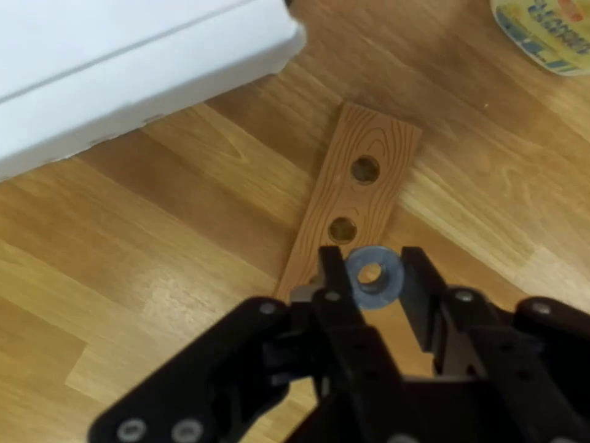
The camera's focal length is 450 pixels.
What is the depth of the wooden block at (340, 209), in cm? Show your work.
Physical span: about 4.0 cm
Edges: (310, 198), (386, 226)
Apparent span = sqrt((386 - 310)^2 + (226 - 198)^2) = 81 px
Depth = focal length * physical span / apparent span = 450 * 4.0 / 81 = 22.2 cm
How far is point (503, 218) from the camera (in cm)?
23.4
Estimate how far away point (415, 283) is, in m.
0.16
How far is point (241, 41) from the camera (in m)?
0.10
